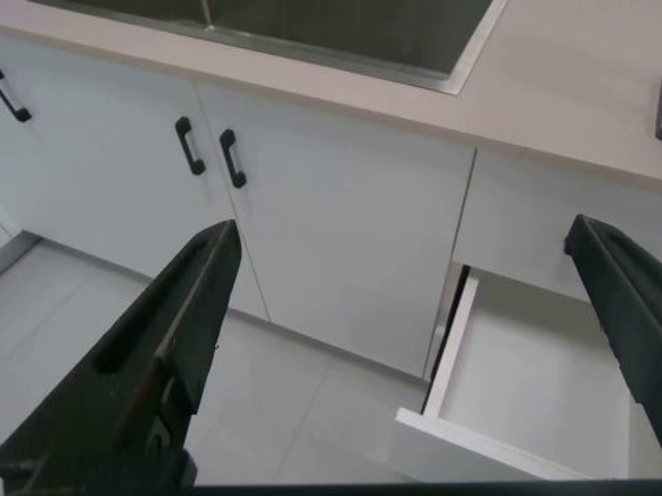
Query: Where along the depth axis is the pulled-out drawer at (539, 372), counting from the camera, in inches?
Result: About 29.0 inches
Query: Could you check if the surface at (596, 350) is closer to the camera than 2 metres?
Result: Yes
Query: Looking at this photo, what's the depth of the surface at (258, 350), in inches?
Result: About 46.7 inches
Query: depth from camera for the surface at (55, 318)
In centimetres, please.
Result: About 126.6 centimetres
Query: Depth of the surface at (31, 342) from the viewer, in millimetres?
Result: About 1226 millimetres
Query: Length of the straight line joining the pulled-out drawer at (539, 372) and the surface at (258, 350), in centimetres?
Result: About 70.8 centimetres
